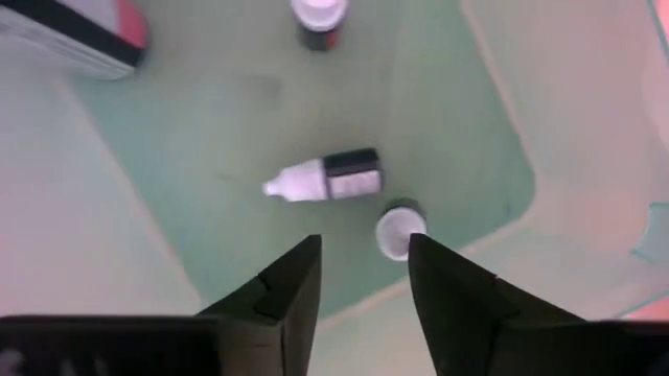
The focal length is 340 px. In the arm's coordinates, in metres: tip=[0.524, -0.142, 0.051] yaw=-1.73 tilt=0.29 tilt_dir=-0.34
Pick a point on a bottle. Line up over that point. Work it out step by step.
Bottle: pixel (342, 175)
Going straight down, the gripper lands at: (354, 227)
Error right in the picture ≈ -0.007 m
Error up in the picture ≈ 0.024 m
Picture right, in the arm's axes = (cos(yaw), sin(yaw)) = (cos(-1.73), sin(-1.73)) = (-0.159, -0.987)
Picture up, in the arm's axes = (-sin(yaw), cos(yaw)) = (0.987, -0.159)
Move = error right × picture right + error up × picture up = -0.007 × (-0.159, -0.987) + 0.024 × (0.987, -0.159) = (0.025, 0.003) m
Goal = tip + move = (0.524, -0.142) + (0.025, 0.003) = (0.549, -0.139) m
Distance to move = √(0.025² + 0.003²) = 0.025 m
Lined up before the move (within 0.02 m)? 0.025 ≥ 0.02, so no
